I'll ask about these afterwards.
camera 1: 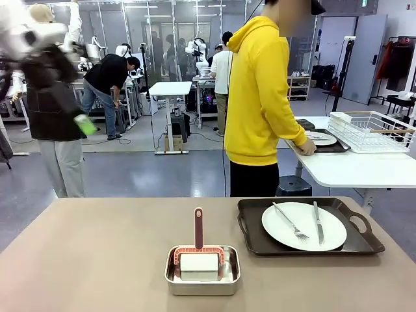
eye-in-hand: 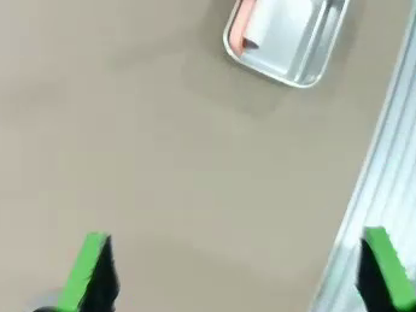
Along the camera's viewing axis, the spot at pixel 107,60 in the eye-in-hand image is 51.0 centimeters out.
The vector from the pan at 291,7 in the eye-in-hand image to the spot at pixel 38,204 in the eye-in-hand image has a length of 40.5 centimeters.
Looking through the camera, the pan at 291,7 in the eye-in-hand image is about 54.2 centimeters away.
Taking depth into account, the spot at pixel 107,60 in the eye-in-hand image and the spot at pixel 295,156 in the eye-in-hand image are 26.2 centimeters apart.
